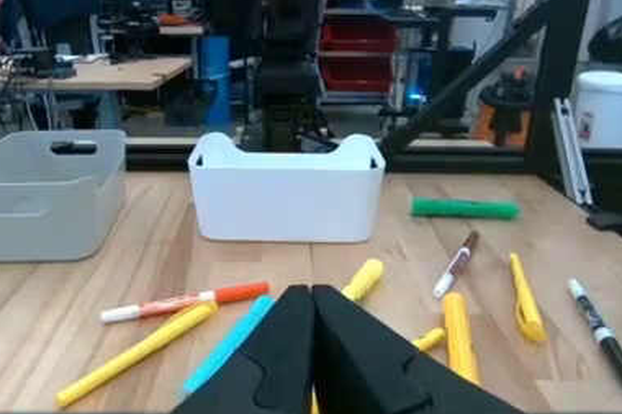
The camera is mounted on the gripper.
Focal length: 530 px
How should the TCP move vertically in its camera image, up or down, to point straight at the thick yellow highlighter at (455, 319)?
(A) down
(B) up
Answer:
A
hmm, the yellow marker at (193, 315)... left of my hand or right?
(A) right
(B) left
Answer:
B
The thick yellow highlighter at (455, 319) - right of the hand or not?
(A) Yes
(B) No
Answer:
A
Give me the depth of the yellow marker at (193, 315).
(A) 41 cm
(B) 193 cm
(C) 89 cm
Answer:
A
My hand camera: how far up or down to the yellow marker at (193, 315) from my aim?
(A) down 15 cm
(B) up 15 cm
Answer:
A
